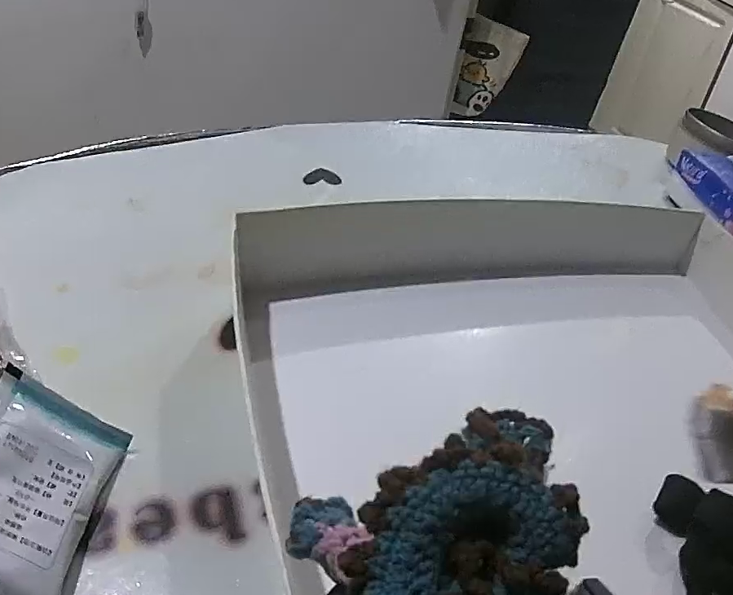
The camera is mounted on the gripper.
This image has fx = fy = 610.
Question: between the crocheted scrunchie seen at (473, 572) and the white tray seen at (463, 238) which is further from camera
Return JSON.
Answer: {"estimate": "white tray"}

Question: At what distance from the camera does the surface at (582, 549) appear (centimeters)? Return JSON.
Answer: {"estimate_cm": 22.9}

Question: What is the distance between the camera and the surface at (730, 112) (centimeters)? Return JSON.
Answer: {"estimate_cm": 167.7}

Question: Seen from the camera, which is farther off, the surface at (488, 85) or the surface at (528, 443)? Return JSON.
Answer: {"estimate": "surface at (488, 85)"}

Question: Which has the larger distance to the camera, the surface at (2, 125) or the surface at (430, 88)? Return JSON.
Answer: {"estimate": "surface at (430, 88)"}

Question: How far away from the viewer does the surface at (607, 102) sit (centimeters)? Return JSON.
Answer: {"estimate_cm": 233.6}

